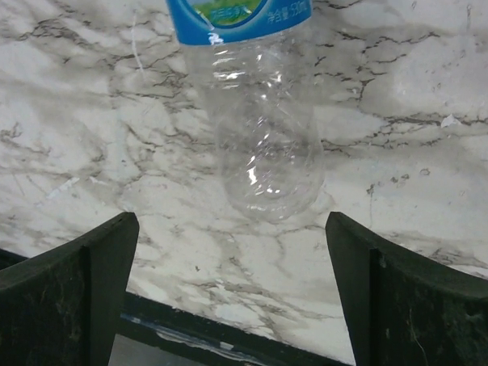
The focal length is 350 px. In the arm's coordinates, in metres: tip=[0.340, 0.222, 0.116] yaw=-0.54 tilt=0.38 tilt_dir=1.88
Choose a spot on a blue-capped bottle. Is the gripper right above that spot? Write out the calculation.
Blue-capped bottle: pixel (239, 17)
Going straight down, the gripper lands at: (277, 116)
Gap right in the picture: about -0.006 m
Gap up in the picture: about 0.072 m
Picture right, in the arm's axes = (cos(yaw), sin(yaw)) = (cos(-0.54), sin(-0.54)) = (0.858, -0.514)
Picture up, in the arm's axes = (-sin(yaw), cos(yaw)) = (0.514, 0.858)
Move = gap right * picture right + gap up * picture up = -0.006 * (0.858, -0.514) + 0.072 * (0.514, 0.858) = (0.032, 0.065) m
Goal = tip + move = (0.340, 0.222) + (0.032, 0.065) = (0.372, 0.287) m
Length of the move = sqrt(0.032^2 + 0.065^2) = 0.072 m
Lined up (within 0.02 m)? 0.072 >= 0.02, so no
